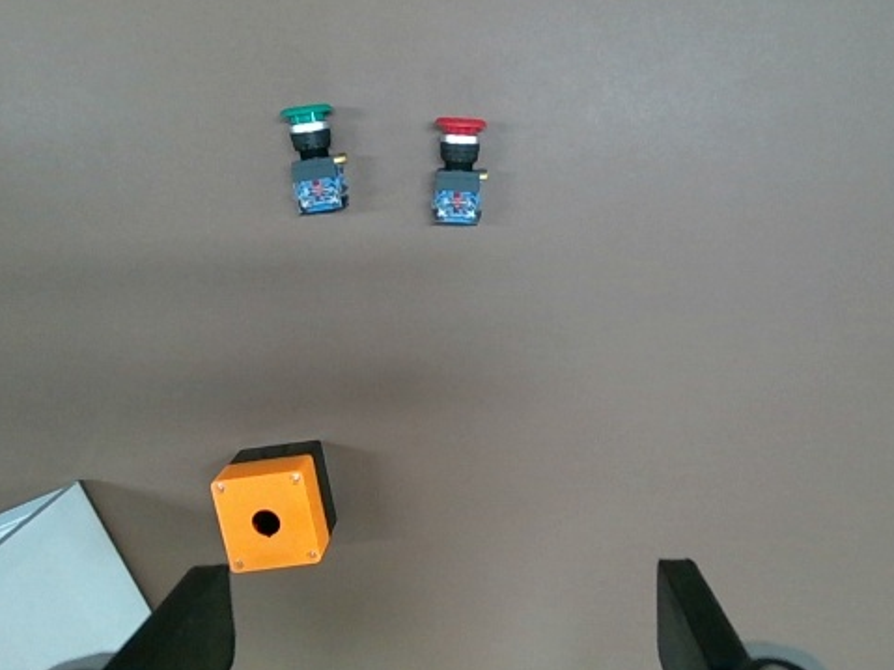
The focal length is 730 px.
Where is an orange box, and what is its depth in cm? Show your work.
Location: (271, 495)
Opposite edges: (262, 448), (286, 567)
Size in pixels = √((286 − 262)² + (567 − 448)²) = 121 px
True size ≈ 9.6 cm
Distance = focal length × true size / size in pixels = 730 × 9.6 / 121 = 57.9 cm
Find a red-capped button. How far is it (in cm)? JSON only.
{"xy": [454, 125], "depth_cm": 52.6}
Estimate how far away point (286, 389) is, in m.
0.594
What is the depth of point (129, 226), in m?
0.566
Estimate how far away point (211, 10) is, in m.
0.531
